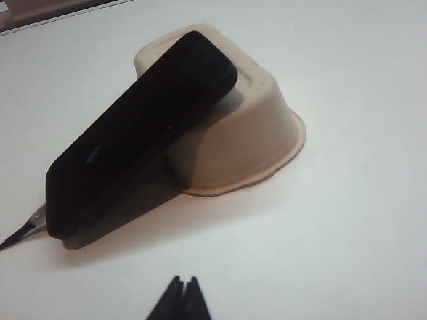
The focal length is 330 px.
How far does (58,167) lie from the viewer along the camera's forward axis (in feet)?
0.808

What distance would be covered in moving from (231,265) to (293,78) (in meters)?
0.187

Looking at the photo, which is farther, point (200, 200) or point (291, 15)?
point (291, 15)

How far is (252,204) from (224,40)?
0.142 metres

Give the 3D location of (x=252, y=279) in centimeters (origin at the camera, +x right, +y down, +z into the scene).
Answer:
(2.1, 6.6, 18.2)

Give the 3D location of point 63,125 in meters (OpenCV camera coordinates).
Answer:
(-0.155, -0.035, 0.344)

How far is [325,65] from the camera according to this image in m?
0.304

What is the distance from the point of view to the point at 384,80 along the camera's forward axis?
10.61 inches

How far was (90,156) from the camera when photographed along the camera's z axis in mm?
228

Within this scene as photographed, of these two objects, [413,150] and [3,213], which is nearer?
[413,150]

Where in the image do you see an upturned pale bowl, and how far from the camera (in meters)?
(249, 127), 0.213 meters

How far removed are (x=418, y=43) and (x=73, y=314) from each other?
343mm

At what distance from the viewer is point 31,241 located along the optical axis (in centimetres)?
24.2

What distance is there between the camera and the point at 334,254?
0.589 ft

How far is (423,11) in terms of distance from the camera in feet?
1.070

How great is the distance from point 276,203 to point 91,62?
1.113ft

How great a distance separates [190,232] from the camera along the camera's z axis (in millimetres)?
214

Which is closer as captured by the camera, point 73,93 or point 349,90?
point 349,90
